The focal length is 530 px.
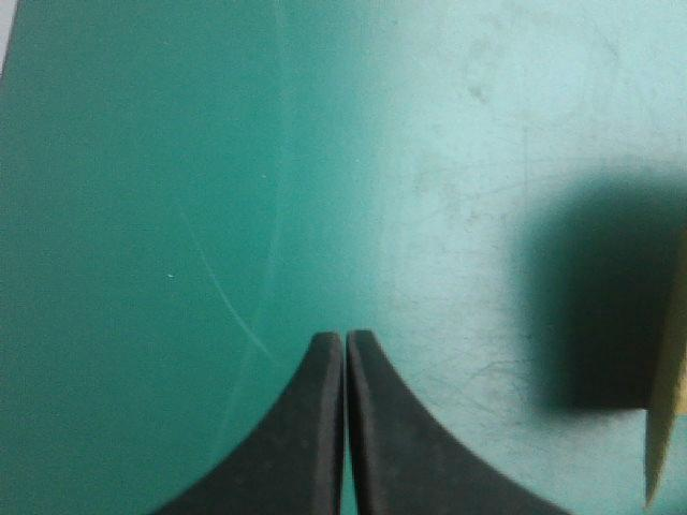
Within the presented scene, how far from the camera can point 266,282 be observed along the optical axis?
32.7 cm

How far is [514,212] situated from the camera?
1.063ft

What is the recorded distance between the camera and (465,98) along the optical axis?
1.064ft

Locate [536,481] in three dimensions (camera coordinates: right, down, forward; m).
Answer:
(0.113, 0.144, 0.308)

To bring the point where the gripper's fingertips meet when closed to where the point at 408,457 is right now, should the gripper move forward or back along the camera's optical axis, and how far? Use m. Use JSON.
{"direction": "back", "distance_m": 0.050}

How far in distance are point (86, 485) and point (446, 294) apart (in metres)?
0.24

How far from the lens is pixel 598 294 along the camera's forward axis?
1.033ft

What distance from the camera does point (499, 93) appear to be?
0.33 metres

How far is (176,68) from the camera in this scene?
0.33 m

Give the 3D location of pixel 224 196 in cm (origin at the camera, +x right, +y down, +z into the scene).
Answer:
(-7.2, -2.2, 33.4)

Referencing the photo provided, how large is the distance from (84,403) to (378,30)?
28.7 centimetres

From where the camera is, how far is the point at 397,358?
0.32 m

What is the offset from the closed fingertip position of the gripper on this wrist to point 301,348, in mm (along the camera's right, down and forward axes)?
(-25, 39, 201)

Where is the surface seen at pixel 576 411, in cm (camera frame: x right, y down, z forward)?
(13.7, 10.5, 31.0)

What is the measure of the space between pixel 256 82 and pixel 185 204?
88 millimetres

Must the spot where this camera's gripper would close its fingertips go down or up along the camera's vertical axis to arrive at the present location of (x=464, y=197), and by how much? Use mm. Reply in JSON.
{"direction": "up", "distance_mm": 52}

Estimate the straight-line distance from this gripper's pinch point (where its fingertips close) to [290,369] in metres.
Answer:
0.21

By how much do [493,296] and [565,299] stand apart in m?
0.04

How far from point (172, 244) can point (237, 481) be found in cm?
28.3

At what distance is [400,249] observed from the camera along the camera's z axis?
0.32 metres

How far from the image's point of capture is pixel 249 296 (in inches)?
12.85

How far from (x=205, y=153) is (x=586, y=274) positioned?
24.2 cm
